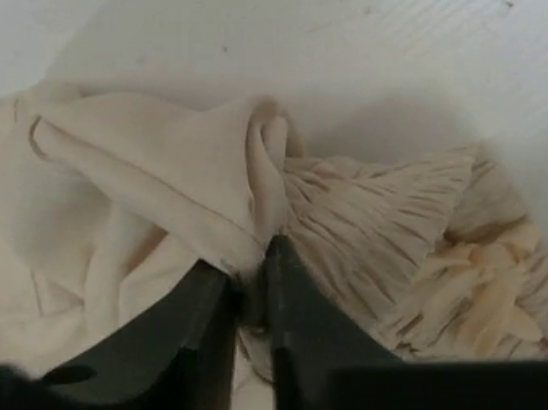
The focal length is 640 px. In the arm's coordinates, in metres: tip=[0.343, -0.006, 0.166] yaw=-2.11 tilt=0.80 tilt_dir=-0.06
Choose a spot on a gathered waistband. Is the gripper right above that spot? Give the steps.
Gathered waistband: pixel (402, 213)
Spot straight below the gripper: (253, 251)
Error right in the image: about 0.013 m
Error up in the image: about -0.011 m (as if seen from straight overhead; perspective puts the point's pixel above the landing spot)
Image right, in the arm's axes = (cos(yaw), sin(yaw)) = (cos(-2.11), sin(-2.11)) = (-0.513, -0.858)
Image up, in the arm's axes = (-sin(yaw), cos(yaw)) = (0.858, -0.513)
Move = error right * image right + error up * image up = 0.013 * (-0.513, -0.858) + (-0.011) * (0.858, -0.513) = (-0.016, -0.006) m
Target = tip + move = (0.343, -0.006) + (-0.016, -0.006) = (0.327, -0.012) m
Length of the move = sqrt((-0.016)^2 + (-0.006)^2) = 0.017 m
Lined up (within 0.02 m)? 0.017 < 0.02, so yes
